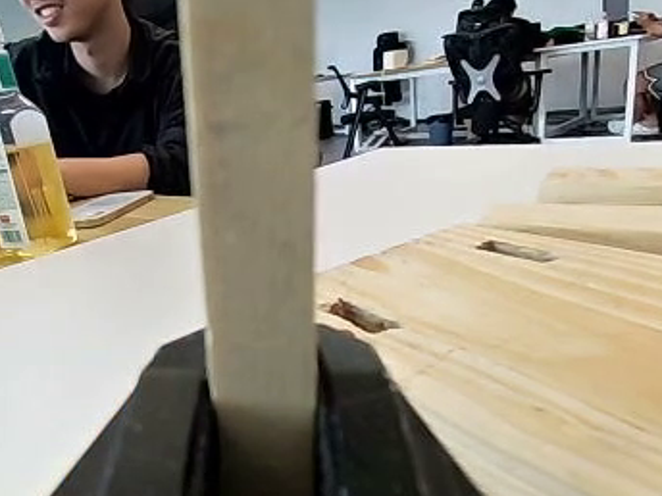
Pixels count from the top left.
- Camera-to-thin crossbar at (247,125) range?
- It's about 6.0 cm away.
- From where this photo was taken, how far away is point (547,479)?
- 14.4 cm from the camera.
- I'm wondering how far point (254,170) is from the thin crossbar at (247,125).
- 0.5 cm
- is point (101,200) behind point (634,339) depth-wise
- Yes
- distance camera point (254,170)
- I'd say 6.1 cm.
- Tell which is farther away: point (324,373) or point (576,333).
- Point (576,333).
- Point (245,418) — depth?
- I'd say 6.7 cm.
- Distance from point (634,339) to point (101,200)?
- ~71.4 cm
